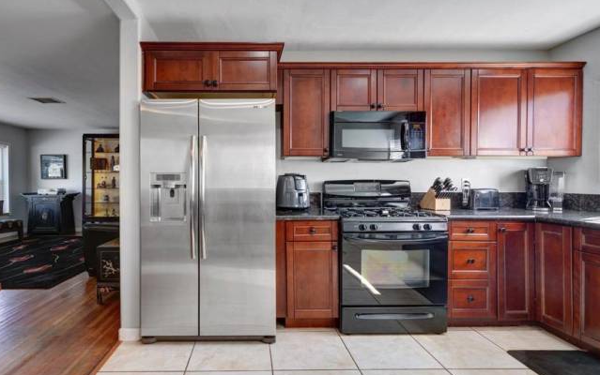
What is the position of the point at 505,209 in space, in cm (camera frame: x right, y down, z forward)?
(189, 21, 332)

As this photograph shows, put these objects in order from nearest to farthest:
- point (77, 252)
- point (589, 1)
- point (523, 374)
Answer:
point (523, 374) → point (589, 1) → point (77, 252)

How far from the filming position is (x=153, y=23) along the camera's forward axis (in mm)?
2773

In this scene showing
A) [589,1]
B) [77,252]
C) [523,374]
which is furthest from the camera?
[77,252]

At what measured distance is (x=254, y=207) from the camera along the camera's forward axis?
2.53 metres

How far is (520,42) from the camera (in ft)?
11.0

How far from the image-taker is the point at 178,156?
247 centimetres

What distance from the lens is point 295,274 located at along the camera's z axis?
2.70 m

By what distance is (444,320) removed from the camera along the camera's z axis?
2.75 meters

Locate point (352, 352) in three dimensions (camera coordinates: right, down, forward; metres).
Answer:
(0.36, 1.16, 2.41)

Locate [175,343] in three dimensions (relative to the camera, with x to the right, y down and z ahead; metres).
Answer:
(-0.94, 1.17, 2.48)

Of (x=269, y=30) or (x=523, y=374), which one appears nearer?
(x=523, y=374)

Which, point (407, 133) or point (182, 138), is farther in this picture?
point (407, 133)

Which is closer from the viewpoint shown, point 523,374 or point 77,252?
point 523,374

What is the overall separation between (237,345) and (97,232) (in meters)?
2.63

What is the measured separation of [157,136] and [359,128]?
65.5 inches

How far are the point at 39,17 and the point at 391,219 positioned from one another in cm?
321

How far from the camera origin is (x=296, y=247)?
8.87 ft

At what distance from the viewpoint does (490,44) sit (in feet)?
11.1

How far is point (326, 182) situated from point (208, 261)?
1377 mm

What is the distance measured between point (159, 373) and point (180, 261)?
74 cm

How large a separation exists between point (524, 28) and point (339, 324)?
291 cm

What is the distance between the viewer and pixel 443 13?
2746 millimetres
